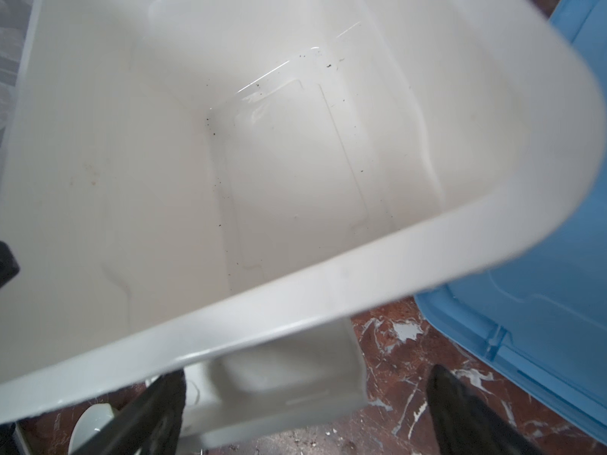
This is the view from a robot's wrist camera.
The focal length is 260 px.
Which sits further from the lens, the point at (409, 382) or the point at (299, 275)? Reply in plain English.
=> That's the point at (409, 382).
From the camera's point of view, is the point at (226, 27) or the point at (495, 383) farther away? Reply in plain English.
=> The point at (226, 27) sits farther back.
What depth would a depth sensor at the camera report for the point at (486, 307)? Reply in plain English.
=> It's 18.8cm away.
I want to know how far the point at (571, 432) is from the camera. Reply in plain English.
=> It's about 16.1cm away.
